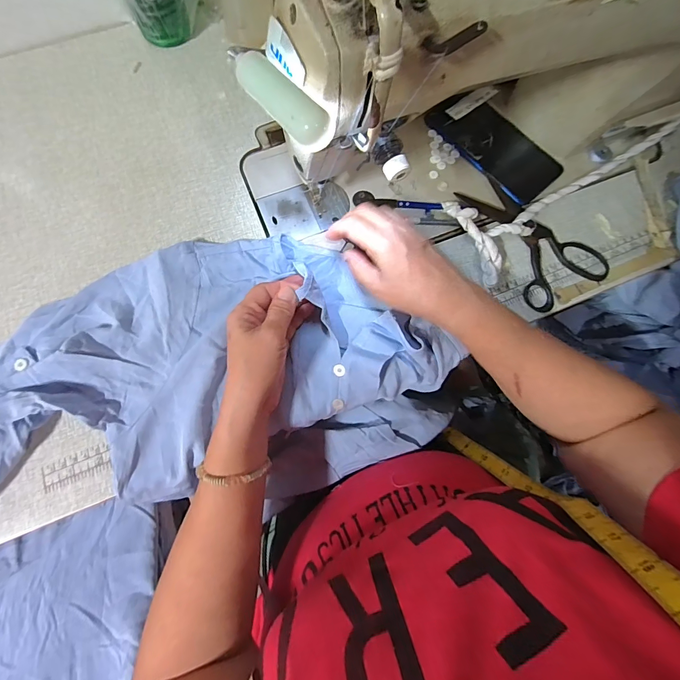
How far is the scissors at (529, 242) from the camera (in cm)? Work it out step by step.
Edge pixels: (460, 193), (541, 313)
Actual span across the line of sight ≈ 15.5 cm
Span in the image = √((541 − 460)² + (313 − 193)²) = 145 px
Focal length ≈ 360 px
Depth = focal length × actual span / span in the image = 360 × 15.5 / 145 = 38.5 cm
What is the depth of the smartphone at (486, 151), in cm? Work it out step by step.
Edge pixels: (442, 101), (544, 190)
Actual span across the line of sight ≈ 15.7 cm
Span in the image = √((544 − 442)² + (190 − 101)²) = 135 px
Depth = focal length × actual span / span in the image = 360 × 15.7 / 135 = 41.9 cm
